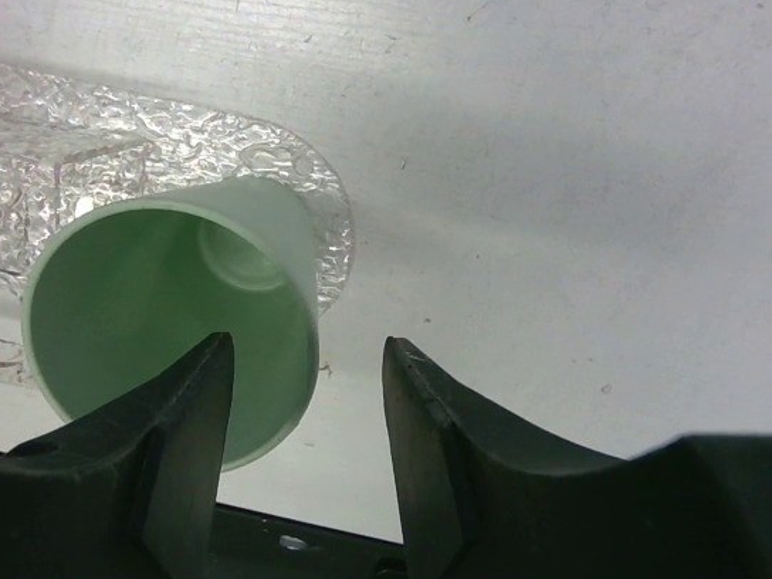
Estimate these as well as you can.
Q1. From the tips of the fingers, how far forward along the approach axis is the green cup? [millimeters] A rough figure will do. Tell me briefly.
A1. I'd say 60 mm.

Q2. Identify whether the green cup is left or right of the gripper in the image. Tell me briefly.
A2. Easy: left.

